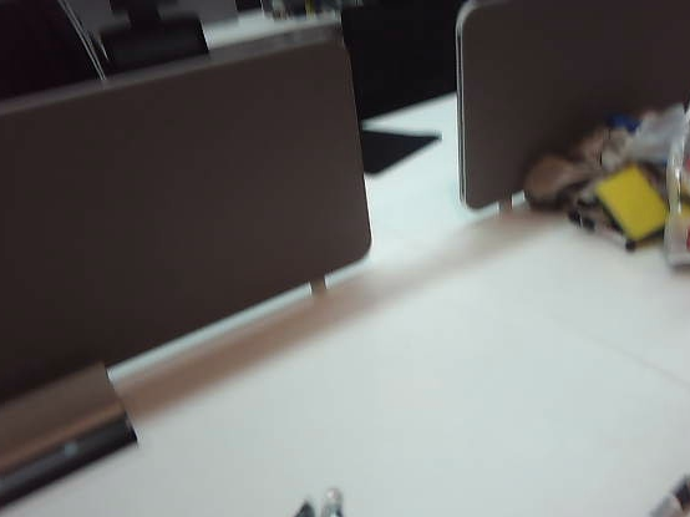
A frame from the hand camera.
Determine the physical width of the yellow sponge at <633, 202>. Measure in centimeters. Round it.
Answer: 8 centimeters, roughly.
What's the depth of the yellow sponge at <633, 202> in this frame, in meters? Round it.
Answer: It's roughly 0.89 meters from the lens.
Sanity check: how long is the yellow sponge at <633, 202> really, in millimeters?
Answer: around 109 millimeters
